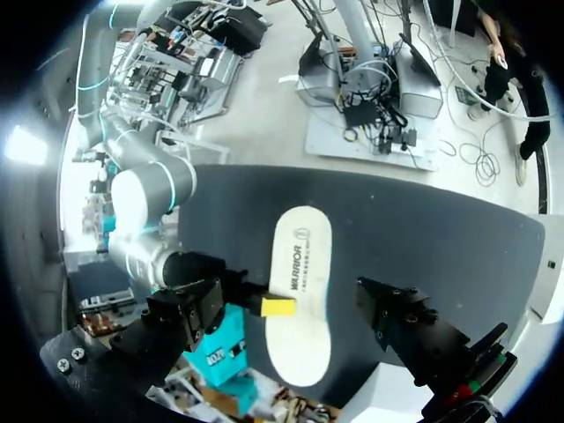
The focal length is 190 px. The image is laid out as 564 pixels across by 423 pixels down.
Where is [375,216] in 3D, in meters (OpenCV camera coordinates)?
(0.164, -0.001, 0.321)

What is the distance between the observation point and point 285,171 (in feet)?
1.360

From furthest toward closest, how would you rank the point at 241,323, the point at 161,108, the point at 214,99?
1. the point at 161,108
2. the point at 214,99
3. the point at 241,323

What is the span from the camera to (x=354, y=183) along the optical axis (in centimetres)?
33.9

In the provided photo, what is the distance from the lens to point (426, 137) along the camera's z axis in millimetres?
729

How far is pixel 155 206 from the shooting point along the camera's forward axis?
0.250m

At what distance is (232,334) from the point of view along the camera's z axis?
462 millimetres

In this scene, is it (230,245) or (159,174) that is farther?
(230,245)

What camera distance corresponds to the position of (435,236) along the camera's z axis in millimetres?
261

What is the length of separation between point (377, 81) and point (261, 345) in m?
1.298

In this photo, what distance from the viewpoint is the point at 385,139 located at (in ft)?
2.680

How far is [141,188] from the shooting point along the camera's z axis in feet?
0.715

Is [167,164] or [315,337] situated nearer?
[315,337]

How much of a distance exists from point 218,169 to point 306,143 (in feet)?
2.360

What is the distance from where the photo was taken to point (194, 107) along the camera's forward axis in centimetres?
173.9

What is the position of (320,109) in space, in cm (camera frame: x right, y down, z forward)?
(20.6, -67.4, 102.4)

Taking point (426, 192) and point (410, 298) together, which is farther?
point (426, 192)

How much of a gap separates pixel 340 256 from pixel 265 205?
0.209m

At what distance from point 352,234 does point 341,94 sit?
88.5cm

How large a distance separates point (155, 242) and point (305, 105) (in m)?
1.285

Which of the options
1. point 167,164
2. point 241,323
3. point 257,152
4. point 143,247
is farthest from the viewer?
point 257,152

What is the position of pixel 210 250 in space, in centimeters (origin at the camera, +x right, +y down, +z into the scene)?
(-25.1, 11.0, 56.1)

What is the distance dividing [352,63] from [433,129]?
1.924 feet
